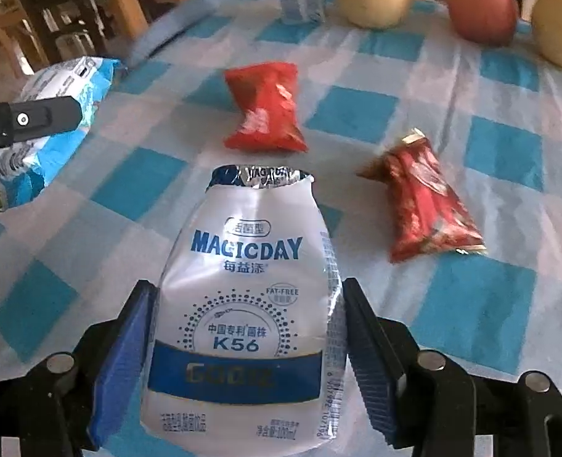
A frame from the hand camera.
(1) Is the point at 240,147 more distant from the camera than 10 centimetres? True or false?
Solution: true
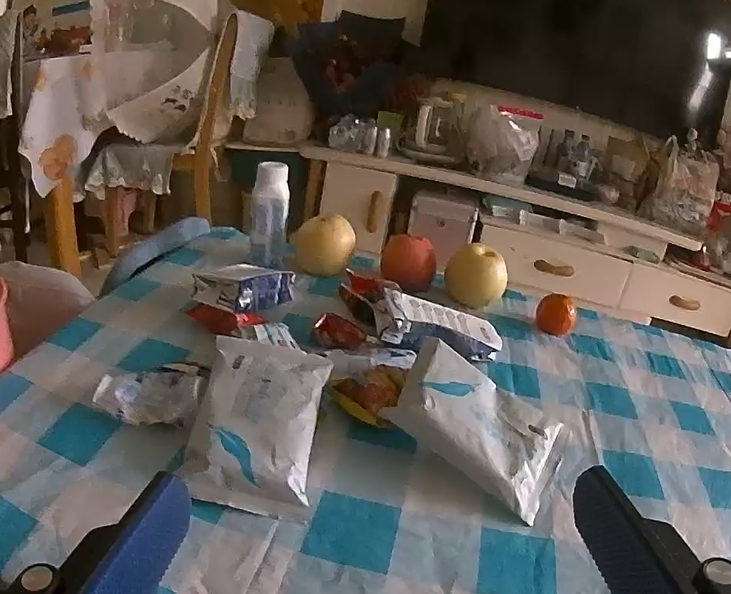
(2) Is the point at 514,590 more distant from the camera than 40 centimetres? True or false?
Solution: false
